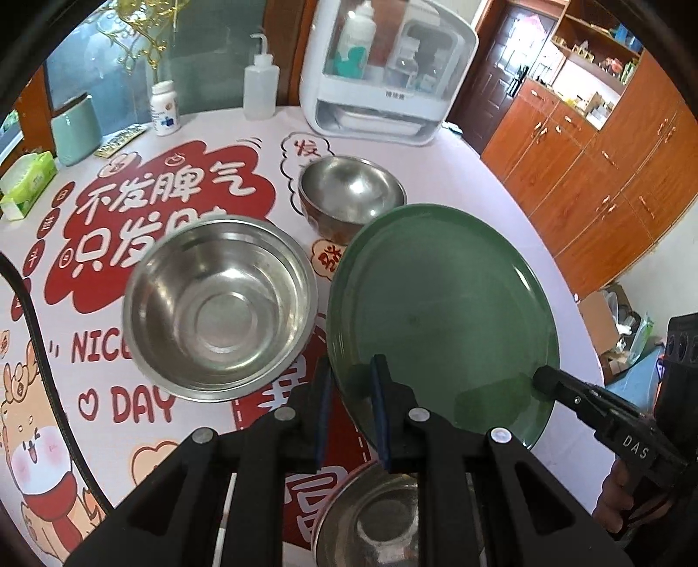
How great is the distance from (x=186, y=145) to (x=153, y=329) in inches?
13.08

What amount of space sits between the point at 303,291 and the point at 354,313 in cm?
7.1

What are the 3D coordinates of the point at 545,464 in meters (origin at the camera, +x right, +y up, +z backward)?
(0.233, -0.199, -0.202)

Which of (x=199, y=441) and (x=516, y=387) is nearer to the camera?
(x=199, y=441)

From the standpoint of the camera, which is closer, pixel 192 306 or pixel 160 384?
pixel 160 384

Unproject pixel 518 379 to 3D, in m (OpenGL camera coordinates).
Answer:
(0.118, -0.058, -0.152)

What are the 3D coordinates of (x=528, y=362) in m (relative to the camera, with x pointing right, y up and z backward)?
(0.131, -0.048, -0.157)

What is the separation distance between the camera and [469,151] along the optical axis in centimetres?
51.7

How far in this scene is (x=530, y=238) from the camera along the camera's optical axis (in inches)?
15.64

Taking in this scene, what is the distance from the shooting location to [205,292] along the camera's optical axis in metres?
0.216

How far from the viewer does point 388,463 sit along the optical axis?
2.55 inches

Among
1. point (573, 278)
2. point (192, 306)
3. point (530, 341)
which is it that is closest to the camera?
point (530, 341)

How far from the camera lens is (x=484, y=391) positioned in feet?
0.477

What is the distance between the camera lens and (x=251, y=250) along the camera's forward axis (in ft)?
0.713

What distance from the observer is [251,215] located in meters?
0.279

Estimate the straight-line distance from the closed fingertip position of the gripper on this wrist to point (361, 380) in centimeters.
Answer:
1.3

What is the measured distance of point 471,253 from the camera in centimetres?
17.0

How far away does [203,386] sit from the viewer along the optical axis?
151 millimetres

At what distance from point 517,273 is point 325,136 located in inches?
14.97

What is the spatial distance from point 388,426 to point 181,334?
19.6cm

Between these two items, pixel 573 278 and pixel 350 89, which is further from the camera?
pixel 573 278

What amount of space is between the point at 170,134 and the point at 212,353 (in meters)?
0.418

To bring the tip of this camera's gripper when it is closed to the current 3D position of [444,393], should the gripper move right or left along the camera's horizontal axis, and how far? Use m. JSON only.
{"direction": "right", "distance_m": 0.056}

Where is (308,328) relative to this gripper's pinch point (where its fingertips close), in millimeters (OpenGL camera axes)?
(-26, 13, -47)

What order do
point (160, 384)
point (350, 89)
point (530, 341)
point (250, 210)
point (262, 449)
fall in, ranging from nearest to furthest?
point (262, 449), point (160, 384), point (530, 341), point (250, 210), point (350, 89)

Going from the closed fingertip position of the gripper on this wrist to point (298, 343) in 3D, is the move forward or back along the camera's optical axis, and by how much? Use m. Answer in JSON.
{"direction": "forward", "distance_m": 0.041}

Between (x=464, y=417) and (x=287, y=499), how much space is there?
143mm
